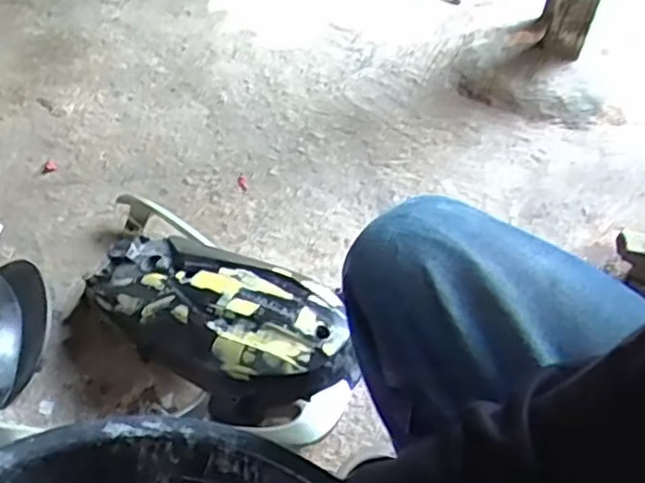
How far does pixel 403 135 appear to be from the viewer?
48.78 inches

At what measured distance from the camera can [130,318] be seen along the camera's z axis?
808mm

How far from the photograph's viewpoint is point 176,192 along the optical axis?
107.0 cm

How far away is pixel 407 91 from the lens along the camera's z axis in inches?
52.43

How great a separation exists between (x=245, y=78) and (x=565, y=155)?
615 millimetres

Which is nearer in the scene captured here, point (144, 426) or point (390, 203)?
point (144, 426)

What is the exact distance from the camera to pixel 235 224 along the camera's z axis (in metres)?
1.041

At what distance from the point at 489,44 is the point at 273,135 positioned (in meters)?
0.553

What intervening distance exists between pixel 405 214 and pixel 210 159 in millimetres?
722

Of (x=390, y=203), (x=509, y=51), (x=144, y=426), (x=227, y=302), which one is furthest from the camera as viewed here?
(x=509, y=51)

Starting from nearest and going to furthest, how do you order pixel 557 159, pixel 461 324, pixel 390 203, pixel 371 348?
pixel 461 324
pixel 371 348
pixel 390 203
pixel 557 159

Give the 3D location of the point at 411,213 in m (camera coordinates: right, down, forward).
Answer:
(0.059, -0.019, 0.452)

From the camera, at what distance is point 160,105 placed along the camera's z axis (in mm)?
1205

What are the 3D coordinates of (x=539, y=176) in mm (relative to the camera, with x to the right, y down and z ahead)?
(392, -118, 1220)

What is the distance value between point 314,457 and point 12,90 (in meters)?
0.824

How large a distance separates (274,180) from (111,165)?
264 millimetres

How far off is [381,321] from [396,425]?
0.334ft

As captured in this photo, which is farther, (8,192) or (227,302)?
(8,192)

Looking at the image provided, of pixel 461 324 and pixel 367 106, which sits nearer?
pixel 461 324

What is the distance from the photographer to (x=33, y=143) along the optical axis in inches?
43.11

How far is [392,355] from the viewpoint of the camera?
1.519 ft

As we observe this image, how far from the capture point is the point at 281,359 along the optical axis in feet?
2.188

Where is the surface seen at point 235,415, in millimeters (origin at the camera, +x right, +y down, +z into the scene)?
(-94, 187, 728)
